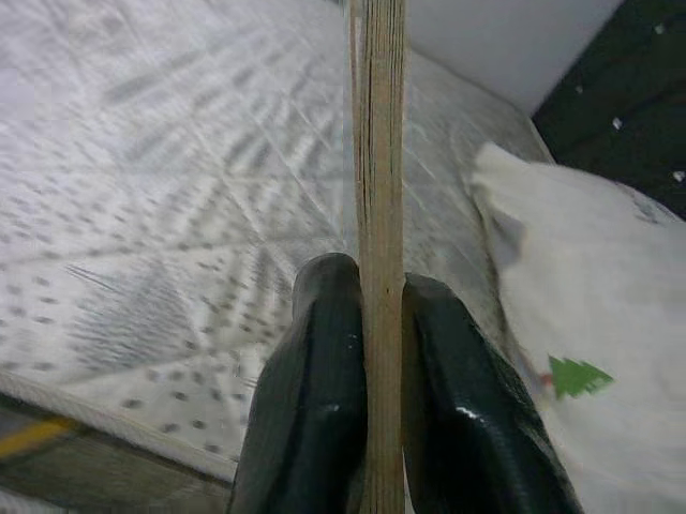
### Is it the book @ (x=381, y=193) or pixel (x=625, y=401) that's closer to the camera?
the book @ (x=381, y=193)

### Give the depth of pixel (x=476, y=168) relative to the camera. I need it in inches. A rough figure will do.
roughly 29in

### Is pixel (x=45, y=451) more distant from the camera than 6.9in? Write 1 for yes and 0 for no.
1

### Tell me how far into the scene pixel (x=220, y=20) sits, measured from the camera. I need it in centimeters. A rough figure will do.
roughly 77cm

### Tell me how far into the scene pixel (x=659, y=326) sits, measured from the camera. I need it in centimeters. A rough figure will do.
roughly 37cm

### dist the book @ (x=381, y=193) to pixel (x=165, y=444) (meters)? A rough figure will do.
roughly 0.25m

